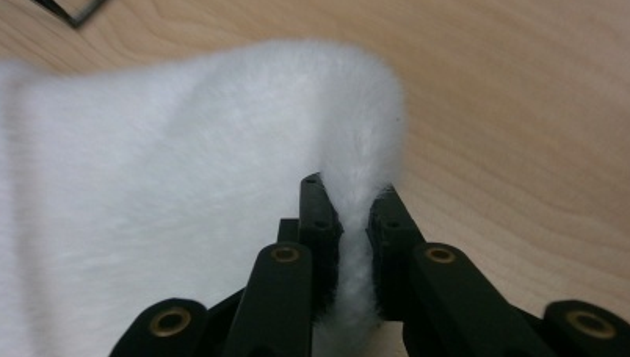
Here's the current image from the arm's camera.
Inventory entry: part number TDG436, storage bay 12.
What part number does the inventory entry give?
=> TDG436
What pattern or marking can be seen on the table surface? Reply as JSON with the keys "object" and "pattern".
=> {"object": "table surface", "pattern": "wood grain"}
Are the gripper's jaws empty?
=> No, they're holding something.
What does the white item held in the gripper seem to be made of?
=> Soft, fuzzy fabric
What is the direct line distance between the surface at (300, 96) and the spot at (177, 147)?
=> 59 millimeters
